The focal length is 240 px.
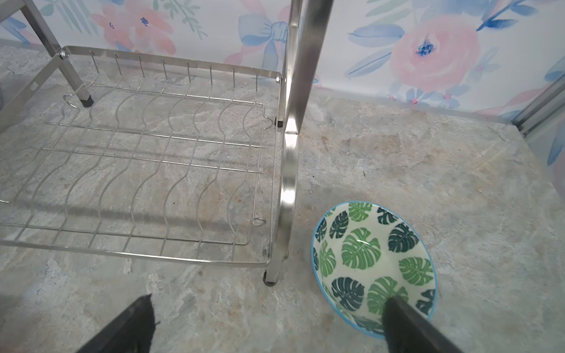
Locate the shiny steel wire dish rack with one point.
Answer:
(288, 179)

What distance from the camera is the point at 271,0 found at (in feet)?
1.249

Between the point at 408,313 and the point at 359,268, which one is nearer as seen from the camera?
the point at 408,313

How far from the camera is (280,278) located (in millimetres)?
277

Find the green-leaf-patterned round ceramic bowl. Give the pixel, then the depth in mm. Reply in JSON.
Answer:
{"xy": [364, 250], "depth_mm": 295}

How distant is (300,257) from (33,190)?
1.125 ft

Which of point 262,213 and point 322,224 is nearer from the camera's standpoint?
point 322,224

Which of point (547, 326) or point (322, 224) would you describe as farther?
point (547, 326)

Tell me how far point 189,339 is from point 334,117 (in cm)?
36.1

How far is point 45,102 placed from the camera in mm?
361

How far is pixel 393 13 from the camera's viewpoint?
387mm

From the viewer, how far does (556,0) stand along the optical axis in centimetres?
36.4

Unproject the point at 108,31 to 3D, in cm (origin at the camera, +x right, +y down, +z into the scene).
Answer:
(-32.5, -25.5, 42.7)

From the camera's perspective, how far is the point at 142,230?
0.282 metres

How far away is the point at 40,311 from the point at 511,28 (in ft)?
2.317

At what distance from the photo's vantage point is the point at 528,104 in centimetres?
49.2

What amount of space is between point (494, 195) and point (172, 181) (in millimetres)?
473

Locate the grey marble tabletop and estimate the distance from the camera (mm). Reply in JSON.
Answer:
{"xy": [428, 164], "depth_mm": 399}

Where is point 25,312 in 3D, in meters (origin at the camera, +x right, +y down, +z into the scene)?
(-0.252, 0.125, 0.225)

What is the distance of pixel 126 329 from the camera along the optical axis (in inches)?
2.95
